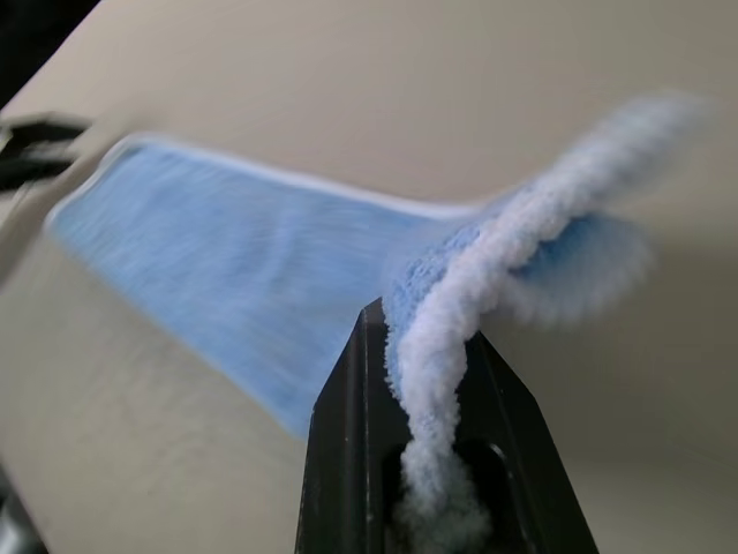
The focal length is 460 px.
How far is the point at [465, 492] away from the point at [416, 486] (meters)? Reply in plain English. The direct distance between the point at [465, 492] and the point at [416, 486] works out to 0.007 meters.
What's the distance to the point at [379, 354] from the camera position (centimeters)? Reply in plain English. The point at [379, 354] has a depth from the camera of 6.6 centimeters.
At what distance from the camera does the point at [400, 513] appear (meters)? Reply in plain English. The distance from the camera to the point at [400, 513] is 0.057 meters.
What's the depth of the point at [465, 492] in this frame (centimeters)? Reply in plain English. The distance between the lens and the point at [465, 492] is 5.8 centimeters.
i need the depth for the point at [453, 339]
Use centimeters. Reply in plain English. In camera coordinates, the point at [453, 339] has a depth of 6.5 centimeters.
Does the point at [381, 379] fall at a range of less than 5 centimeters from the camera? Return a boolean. False
